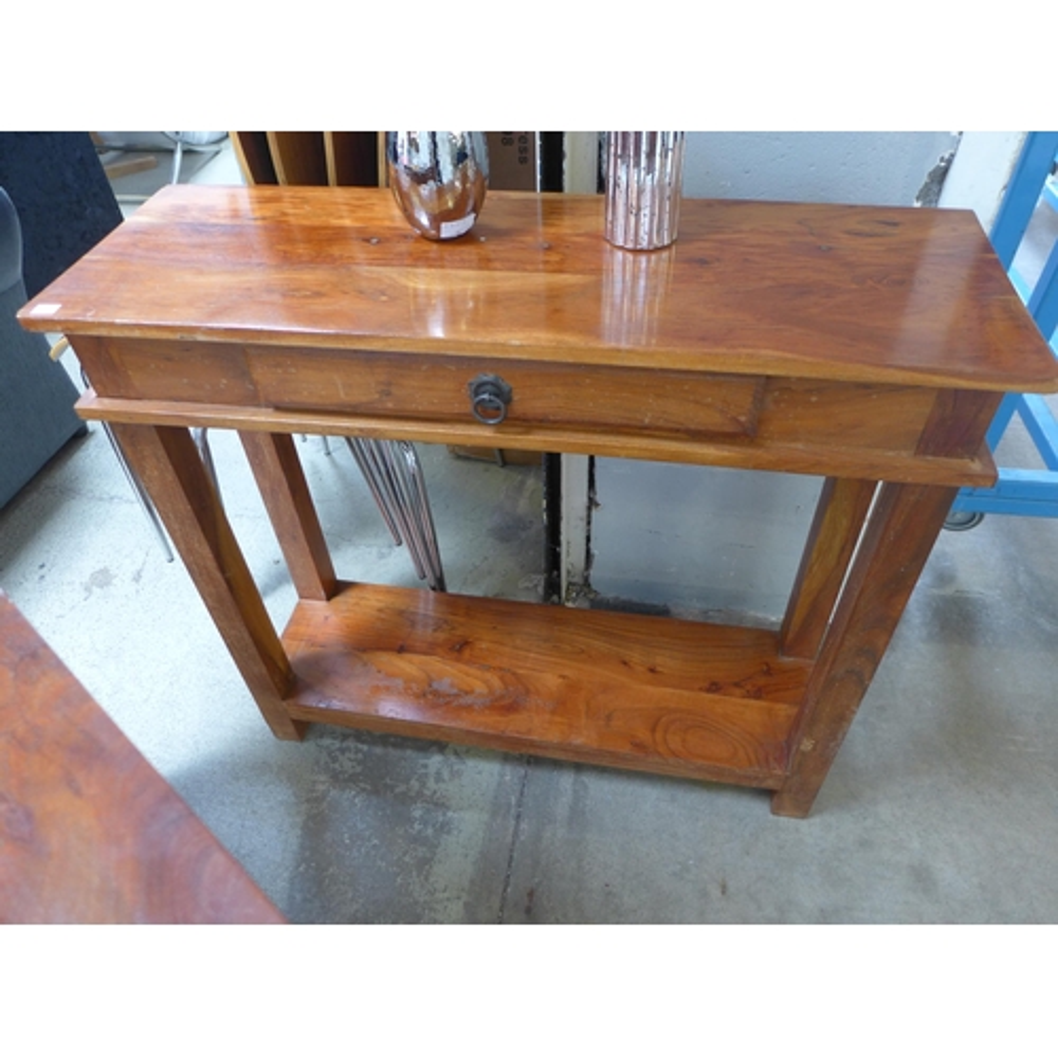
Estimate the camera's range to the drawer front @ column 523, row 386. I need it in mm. Estimated at 1064 mm.
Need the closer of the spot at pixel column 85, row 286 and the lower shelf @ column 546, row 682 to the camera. The spot at pixel column 85, row 286, it seems.
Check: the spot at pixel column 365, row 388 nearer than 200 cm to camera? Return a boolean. True
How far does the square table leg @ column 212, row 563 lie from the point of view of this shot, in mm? About 1350 mm from the camera.
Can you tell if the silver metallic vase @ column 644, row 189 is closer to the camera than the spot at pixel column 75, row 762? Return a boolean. False
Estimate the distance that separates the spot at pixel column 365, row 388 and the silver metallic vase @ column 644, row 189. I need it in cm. ~36.7 cm
